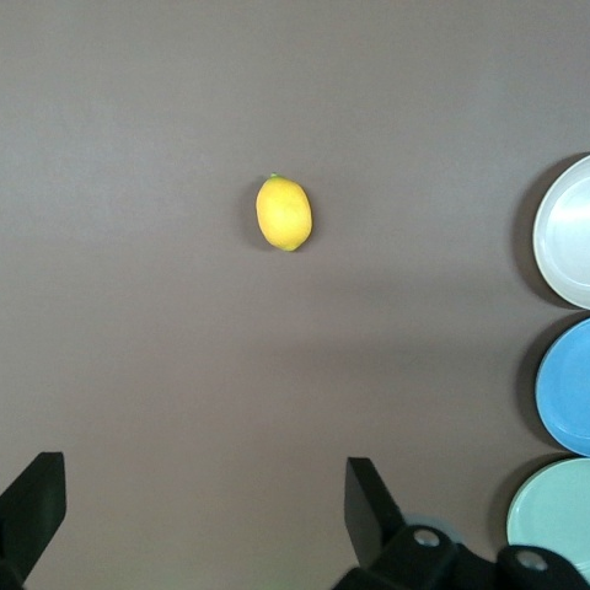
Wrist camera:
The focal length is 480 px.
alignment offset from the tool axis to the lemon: 0.064 metres right / 0.139 metres up.
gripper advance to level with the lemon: 0.398 metres.
